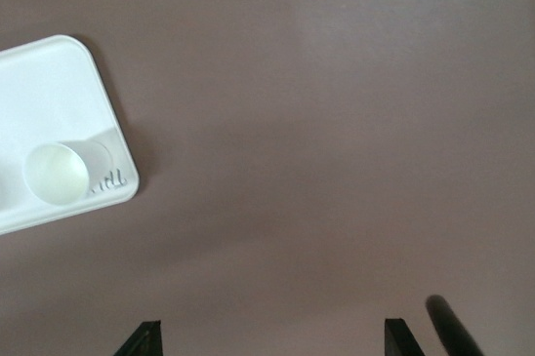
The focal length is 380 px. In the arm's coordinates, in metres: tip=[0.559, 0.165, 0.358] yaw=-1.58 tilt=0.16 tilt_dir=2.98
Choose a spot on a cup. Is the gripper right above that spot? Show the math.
Cup: pixel (60, 171)
Going straight down, the gripper lands at: (293, 159)
Error right in the image ~ -0.298 m
Error up in the image ~ -0.005 m
Image right, in the arm's axes = (cos(yaw), sin(yaw)) = (cos(-1.58), sin(-1.58)) = (-0.009, -1.000)
Image up, in the arm's axes = (-sin(yaw), cos(yaw)) = (1.000, -0.009)
Move = error right * image right + error up * image up = -0.298 * (-0.009, -1.000) + (-0.005) * (1.000, -0.009) = (-0.002, 0.298) m
Target = tip + move = (0.559, 0.165) + (-0.002, 0.298) = (0.557, 0.463) m
Distance to move = sqrt((-0.002)**2 + 0.298**2) = 0.298 m
Lined up (within 0.02 m)? 0.298 >= 0.02, so no
